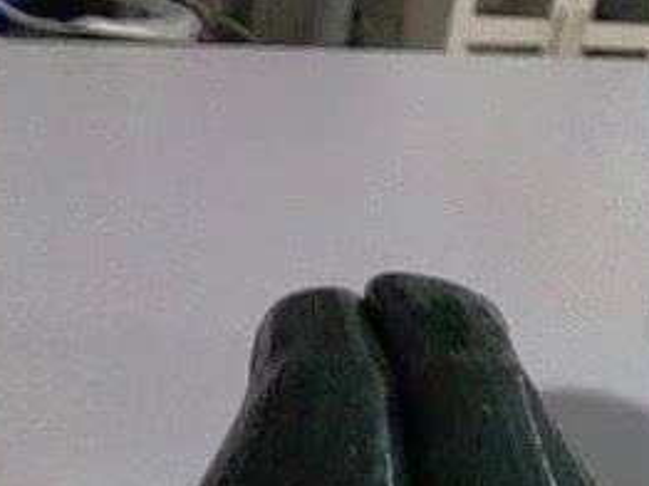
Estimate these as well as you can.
<question>So how far away from us is the spot at pixel (454,375) in this picture, in meters? Round it. Use a full sentence.</question>
<answer>The camera is separated from the spot at pixel (454,375) by 0.08 m.</answer>
<question>Of the spot at pixel (13,16) and the spot at pixel (452,353), which one is farther from the camera? Use a full sentence.</question>
<answer>Of the spot at pixel (452,353) and the spot at pixel (13,16), the one with the larger depth is the spot at pixel (13,16).</answer>
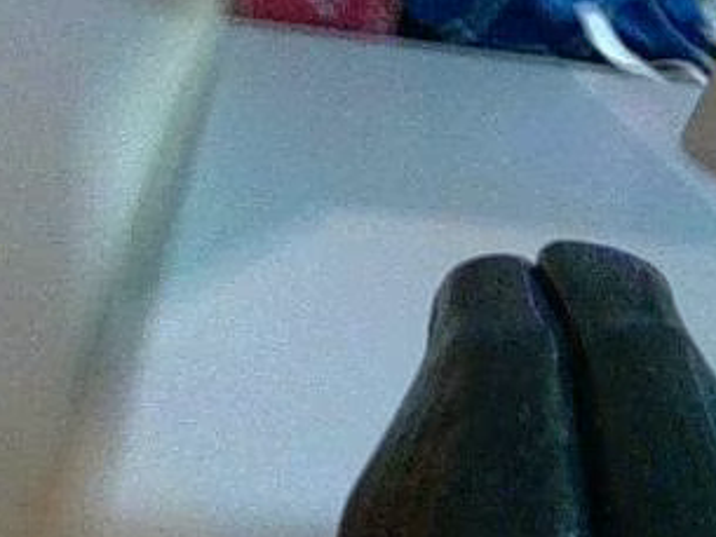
<question>So how far away from us is the spot at pixel (524,294) in this picture, in meters? Round it. Use a full sentence.</question>
<answer>The camera is separated from the spot at pixel (524,294) by 0.08 m.</answer>
<question>Of the spot at pixel (489,76) and the spot at pixel (501,355), which one is farther from the camera? Use a full sentence.</question>
<answer>Of the spot at pixel (501,355) and the spot at pixel (489,76), the one with the larger depth is the spot at pixel (489,76).</answer>
